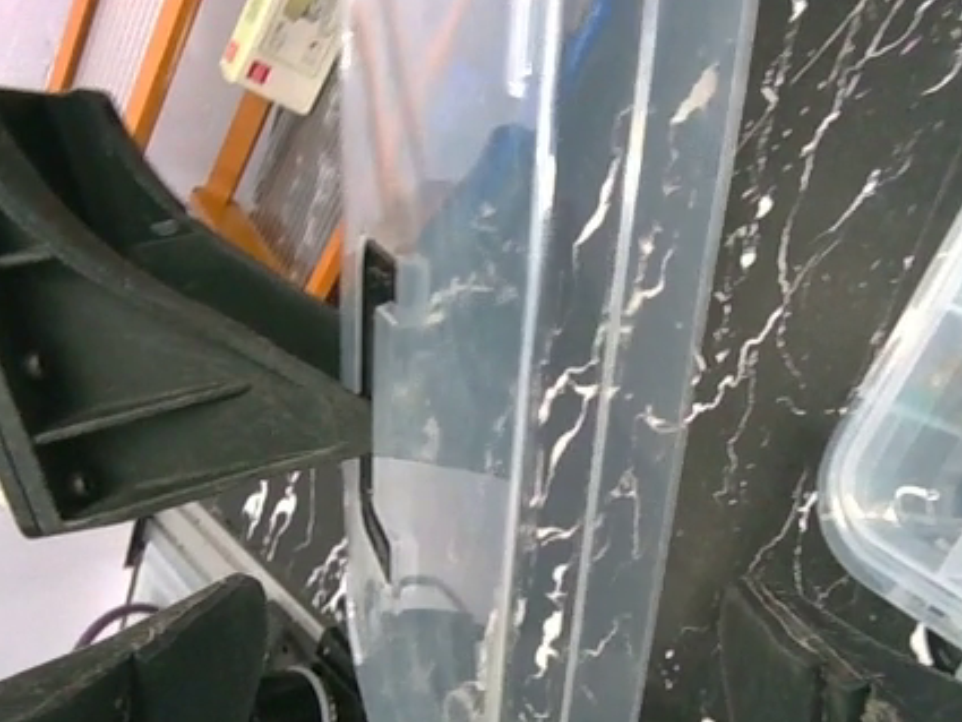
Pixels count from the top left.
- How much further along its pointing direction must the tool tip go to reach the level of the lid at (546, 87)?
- 0.028m from the fingertips.
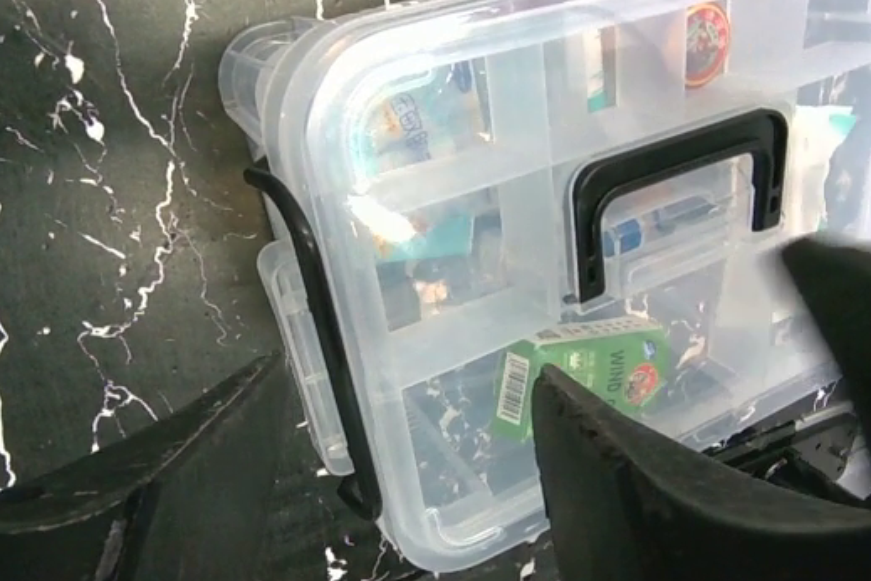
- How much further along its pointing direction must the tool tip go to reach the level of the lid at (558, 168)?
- 0.051m from the fingertips.
